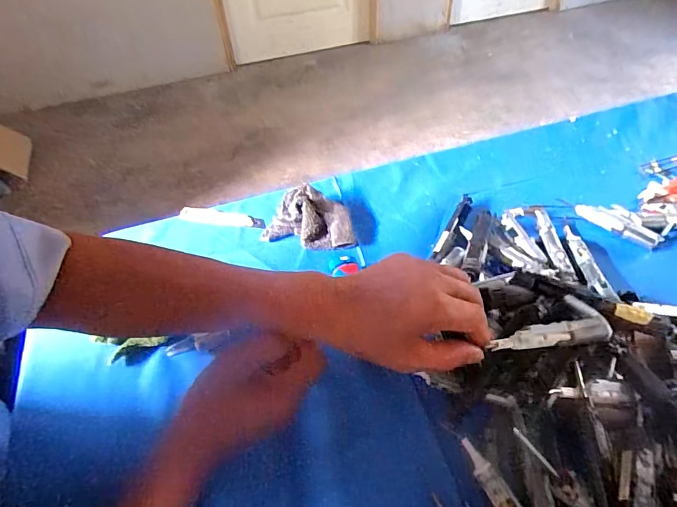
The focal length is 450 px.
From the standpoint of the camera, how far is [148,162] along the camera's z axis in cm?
191.4

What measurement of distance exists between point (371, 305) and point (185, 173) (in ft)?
5.664

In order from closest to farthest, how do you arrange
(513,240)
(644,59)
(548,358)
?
1. (548,358)
2. (513,240)
3. (644,59)

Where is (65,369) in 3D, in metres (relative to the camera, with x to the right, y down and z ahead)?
(-0.270, 0.115, 0.442)

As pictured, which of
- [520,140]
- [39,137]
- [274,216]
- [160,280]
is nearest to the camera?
[160,280]

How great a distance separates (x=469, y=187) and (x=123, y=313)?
45.9 centimetres

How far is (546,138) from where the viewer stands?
2.220ft

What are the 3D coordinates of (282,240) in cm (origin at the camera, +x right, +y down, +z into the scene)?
(-7.1, -1.6, 56.2)

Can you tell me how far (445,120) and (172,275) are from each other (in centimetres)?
183.9

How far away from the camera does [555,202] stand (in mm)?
569

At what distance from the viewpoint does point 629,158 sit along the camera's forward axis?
25.32 inches

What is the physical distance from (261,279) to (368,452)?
0.567 ft

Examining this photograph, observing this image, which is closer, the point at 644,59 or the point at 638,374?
the point at 638,374

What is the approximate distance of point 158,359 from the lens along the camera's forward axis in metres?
0.454

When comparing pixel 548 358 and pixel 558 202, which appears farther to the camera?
pixel 558 202

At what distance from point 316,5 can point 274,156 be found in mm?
942

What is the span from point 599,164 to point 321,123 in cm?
142.6

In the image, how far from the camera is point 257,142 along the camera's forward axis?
191.8 cm

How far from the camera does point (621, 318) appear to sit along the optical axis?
1.281 feet

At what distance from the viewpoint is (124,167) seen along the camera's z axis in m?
1.869

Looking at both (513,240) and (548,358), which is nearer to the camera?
(548,358)

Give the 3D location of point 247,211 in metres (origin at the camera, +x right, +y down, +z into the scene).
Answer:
(-0.123, -0.056, 0.605)

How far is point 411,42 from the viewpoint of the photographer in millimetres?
2265
